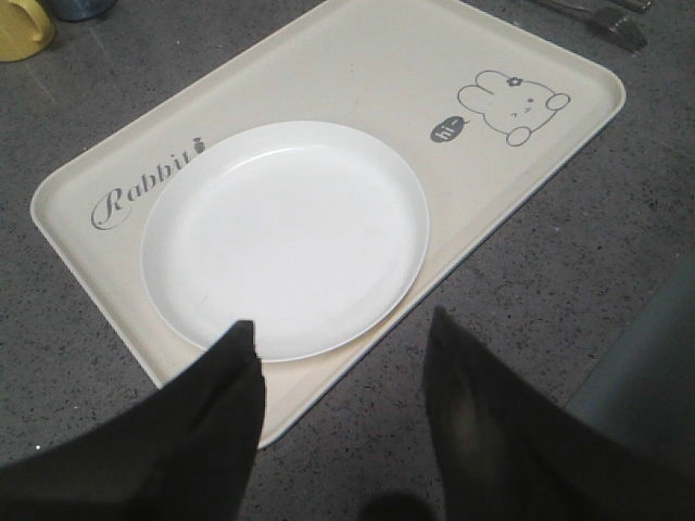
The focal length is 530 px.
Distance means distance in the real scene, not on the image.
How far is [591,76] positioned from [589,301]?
19.2 centimetres

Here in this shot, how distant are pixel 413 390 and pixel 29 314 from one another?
251mm

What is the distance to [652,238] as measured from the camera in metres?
0.331

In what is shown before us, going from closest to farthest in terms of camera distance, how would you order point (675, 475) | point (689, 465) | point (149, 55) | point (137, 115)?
point (675, 475) → point (689, 465) → point (137, 115) → point (149, 55)

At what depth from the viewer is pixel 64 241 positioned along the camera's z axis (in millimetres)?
374

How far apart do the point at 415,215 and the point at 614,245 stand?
0.123m

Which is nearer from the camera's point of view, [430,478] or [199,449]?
[199,449]

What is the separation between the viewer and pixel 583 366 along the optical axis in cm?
29.2

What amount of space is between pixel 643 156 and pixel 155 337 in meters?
0.341

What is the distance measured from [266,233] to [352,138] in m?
0.094

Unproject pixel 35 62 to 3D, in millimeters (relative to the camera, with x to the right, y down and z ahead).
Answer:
(-297, -165, 510)

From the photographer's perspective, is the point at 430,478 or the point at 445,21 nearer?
the point at 430,478

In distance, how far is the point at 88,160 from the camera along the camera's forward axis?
1.342 feet

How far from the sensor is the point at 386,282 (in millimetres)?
328

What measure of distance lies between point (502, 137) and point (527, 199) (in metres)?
0.058

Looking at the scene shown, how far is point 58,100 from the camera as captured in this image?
472mm

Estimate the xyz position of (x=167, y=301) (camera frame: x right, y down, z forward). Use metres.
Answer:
(-0.111, 0.040, 0.327)

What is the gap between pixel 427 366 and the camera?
0.135m

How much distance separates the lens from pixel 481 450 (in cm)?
8.7

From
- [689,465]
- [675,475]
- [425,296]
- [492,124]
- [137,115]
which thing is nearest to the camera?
[675,475]

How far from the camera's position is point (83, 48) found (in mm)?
514

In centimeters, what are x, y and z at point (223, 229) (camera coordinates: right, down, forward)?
(-8.6, -0.5, 36.5)

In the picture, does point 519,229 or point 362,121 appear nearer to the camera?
point 519,229
